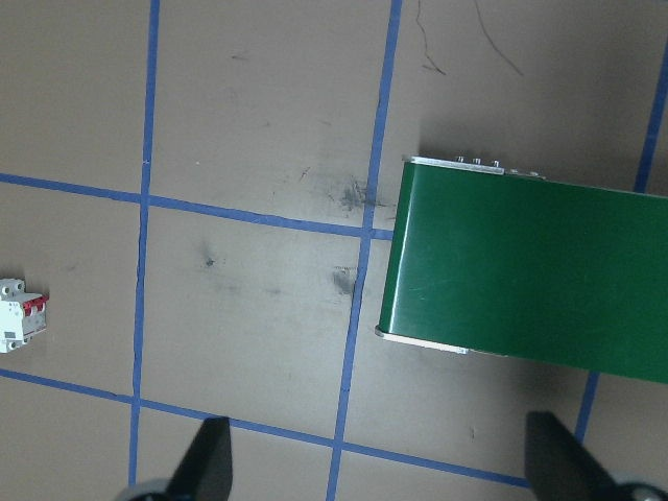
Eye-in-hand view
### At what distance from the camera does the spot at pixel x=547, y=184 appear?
0.385 metres

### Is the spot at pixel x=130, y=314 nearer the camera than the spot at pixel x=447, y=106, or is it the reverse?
the spot at pixel x=447, y=106

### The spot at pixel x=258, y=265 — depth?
0.512 metres

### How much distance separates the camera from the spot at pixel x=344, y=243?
0.493 metres

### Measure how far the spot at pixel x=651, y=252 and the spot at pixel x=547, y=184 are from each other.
0.098 metres

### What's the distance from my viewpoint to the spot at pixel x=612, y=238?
0.385 metres

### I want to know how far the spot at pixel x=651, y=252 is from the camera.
0.382 metres

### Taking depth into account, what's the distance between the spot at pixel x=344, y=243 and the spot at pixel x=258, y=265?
0.096 metres

